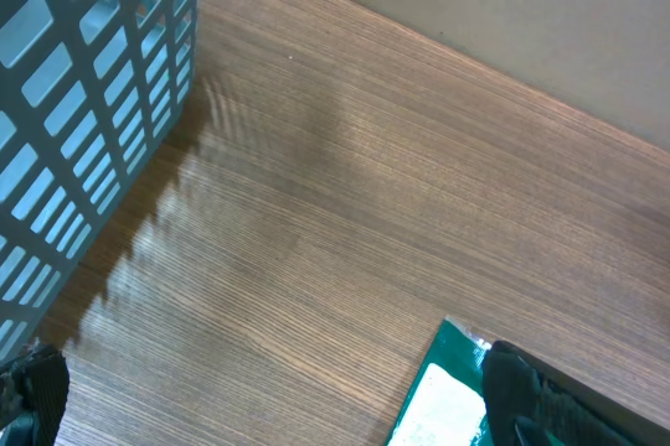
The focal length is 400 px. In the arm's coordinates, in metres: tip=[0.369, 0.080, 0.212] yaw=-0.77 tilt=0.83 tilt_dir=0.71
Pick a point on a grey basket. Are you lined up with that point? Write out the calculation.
Grey basket: at (35, 86)
Where the gripper would land if it went straight down: (243, 375)
Gap right in the image ≈ -0.092 m
Gap up in the image ≈ 0.103 m
Image right, in the arm's axes = (cos(yaw), sin(yaw)) = (cos(-0.77), sin(-0.77)) = (0.718, -0.696)
Image up, in the arm's axes = (-sin(yaw), cos(yaw)) = (0.696, 0.718)
Move = gap right * image right + gap up * image up = -0.092 * (0.718, -0.696) + 0.103 * (0.696, 0.718) = (0.006, 0.138) m
New position = tip + move = (0.369, 0.080) + (0.006, 0.138) = (0.375, 0.218) m
Distance to move = sqrt(0.006^2 + 0.138^2) = 0.138 m
Lined up (within 0.02 m)? 0.138 >= 0.02, so no
